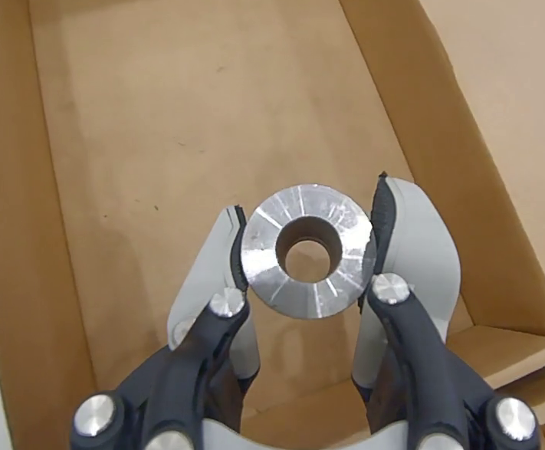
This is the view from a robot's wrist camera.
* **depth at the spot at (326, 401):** 17.8 centimetres
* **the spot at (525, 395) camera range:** 14.1 centimetres
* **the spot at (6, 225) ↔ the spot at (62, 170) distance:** 6.4 centimetres
